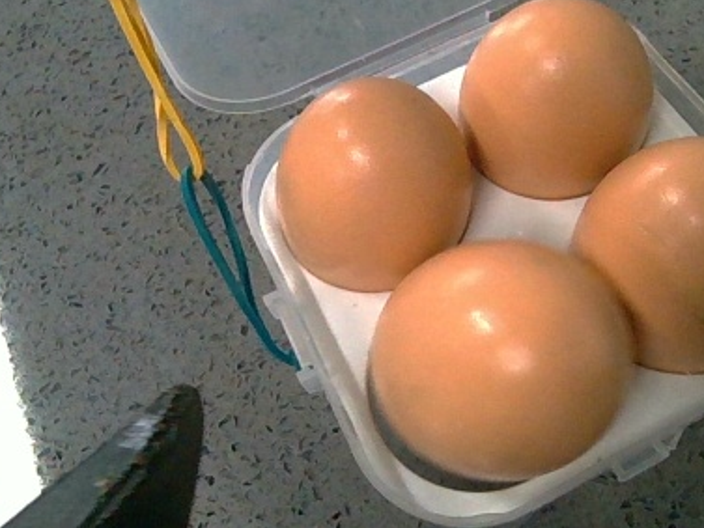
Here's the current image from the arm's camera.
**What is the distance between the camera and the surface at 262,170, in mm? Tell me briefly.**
Estimated at 165 mm.

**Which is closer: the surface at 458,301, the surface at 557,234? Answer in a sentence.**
That would be the surface at 458,301.

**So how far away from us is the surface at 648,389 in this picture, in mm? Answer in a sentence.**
I'd estimate 132 mm.

